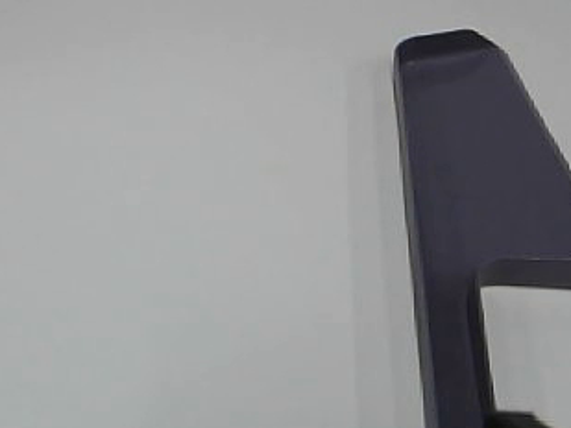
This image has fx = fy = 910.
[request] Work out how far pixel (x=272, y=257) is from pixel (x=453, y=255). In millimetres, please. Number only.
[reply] 88
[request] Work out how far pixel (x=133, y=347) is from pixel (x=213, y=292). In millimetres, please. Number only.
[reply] 48
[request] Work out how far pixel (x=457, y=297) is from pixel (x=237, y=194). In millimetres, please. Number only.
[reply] 127
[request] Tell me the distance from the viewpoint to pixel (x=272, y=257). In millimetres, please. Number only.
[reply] 453
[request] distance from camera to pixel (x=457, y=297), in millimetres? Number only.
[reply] 433
